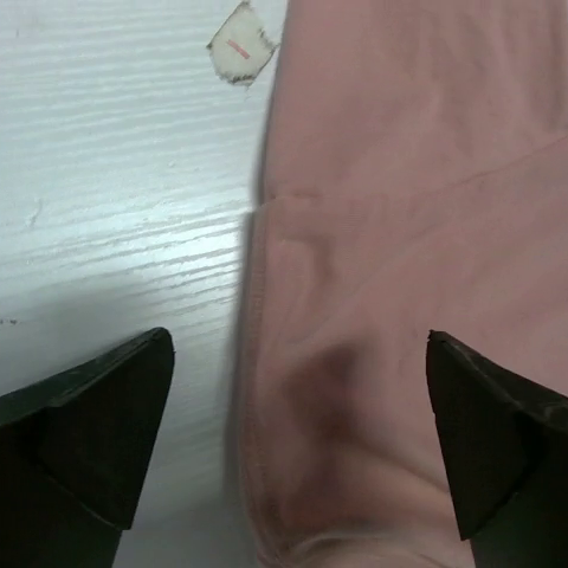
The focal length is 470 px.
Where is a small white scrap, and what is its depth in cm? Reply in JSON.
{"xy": [240, 47], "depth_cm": 17.1}
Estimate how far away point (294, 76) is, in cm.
17.8
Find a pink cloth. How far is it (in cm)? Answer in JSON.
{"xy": [484, 178], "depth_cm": 20.8}
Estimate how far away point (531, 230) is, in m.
0.22
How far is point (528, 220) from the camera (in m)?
0.22
